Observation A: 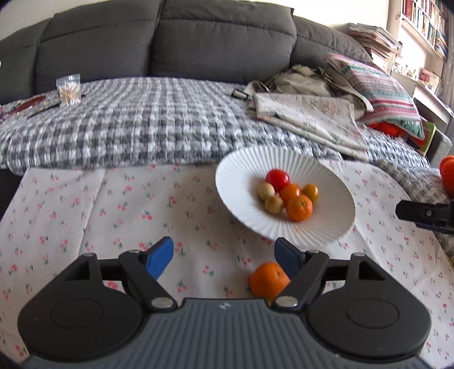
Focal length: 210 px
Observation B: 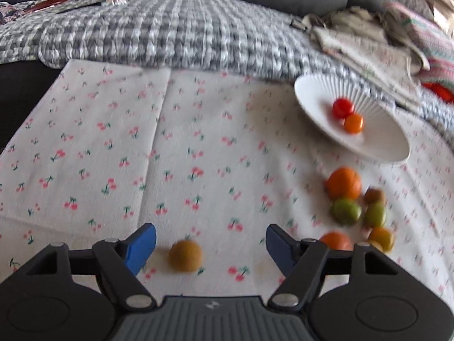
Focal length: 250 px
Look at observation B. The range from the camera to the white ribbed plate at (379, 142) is 34.0 cm.
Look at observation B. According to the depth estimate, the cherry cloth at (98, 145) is 26.3 cm from the camera.
